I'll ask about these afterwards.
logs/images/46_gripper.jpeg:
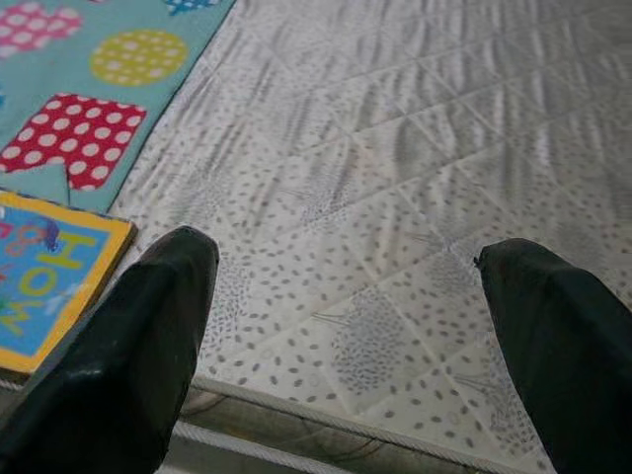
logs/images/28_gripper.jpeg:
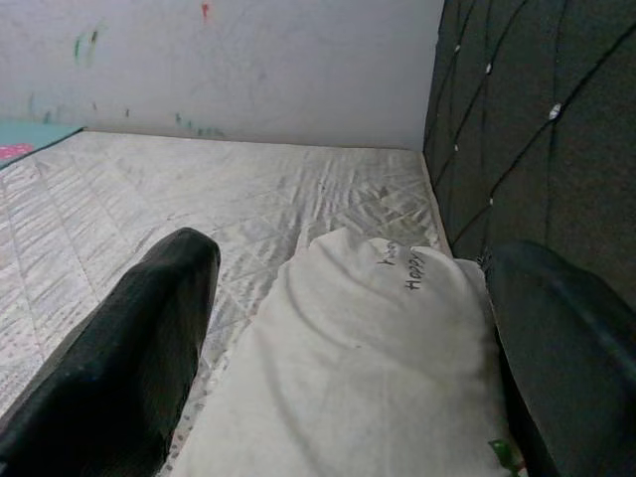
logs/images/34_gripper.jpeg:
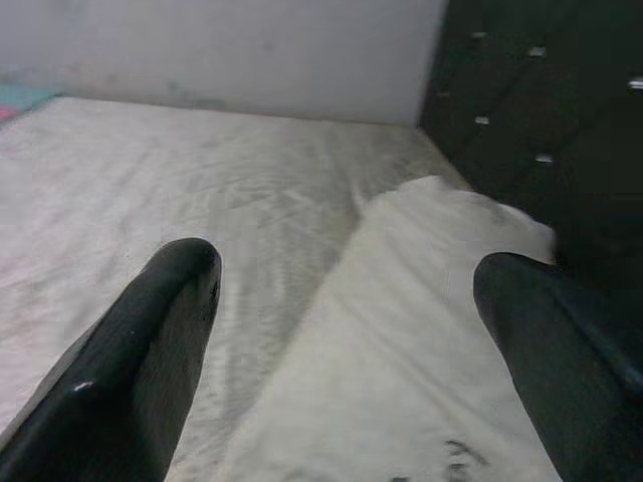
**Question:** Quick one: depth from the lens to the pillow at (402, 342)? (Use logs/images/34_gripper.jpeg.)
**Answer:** About 40.4 cm.

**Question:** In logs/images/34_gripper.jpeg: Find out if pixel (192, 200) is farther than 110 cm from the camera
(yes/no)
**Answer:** No.

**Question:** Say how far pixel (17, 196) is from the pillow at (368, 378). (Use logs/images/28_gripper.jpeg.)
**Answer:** About 105.1 cm.

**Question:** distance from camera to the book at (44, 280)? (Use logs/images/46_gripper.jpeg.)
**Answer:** About 38.8 cm.

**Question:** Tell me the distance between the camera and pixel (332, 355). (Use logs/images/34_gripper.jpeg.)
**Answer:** About 40.4 cm.

